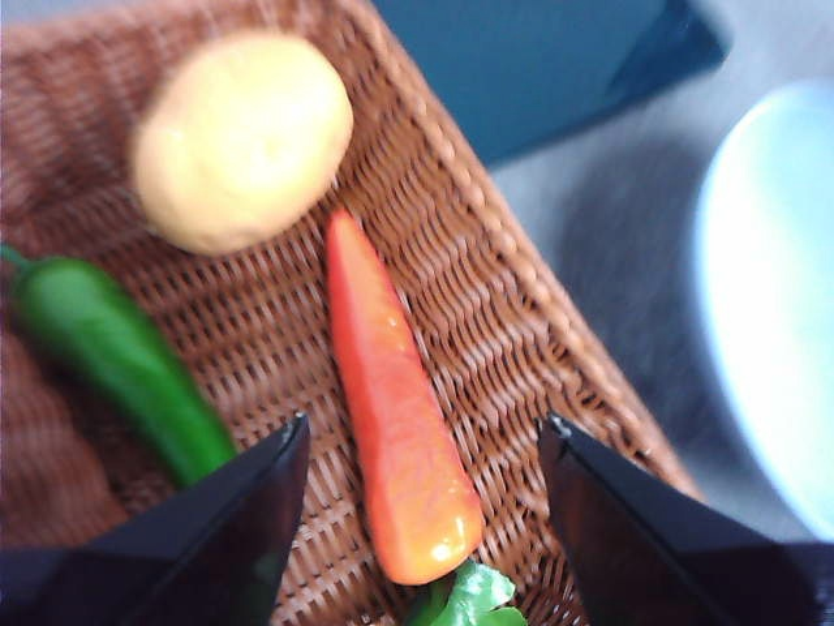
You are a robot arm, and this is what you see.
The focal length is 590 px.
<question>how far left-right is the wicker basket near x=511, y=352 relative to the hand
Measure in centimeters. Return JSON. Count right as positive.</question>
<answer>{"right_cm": 3.3}</answer>
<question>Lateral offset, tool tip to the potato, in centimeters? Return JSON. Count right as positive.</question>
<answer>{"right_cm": -6.3}</answer>
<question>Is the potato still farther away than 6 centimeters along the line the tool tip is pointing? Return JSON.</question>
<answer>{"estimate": true}</answer>
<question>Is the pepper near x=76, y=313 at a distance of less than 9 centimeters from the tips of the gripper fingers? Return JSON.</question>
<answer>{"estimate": false}</answer>
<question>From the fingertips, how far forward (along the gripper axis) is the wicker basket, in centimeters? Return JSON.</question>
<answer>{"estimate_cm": 9.6}</answer>
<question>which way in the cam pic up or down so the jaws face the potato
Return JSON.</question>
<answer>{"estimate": "up"}</answer>
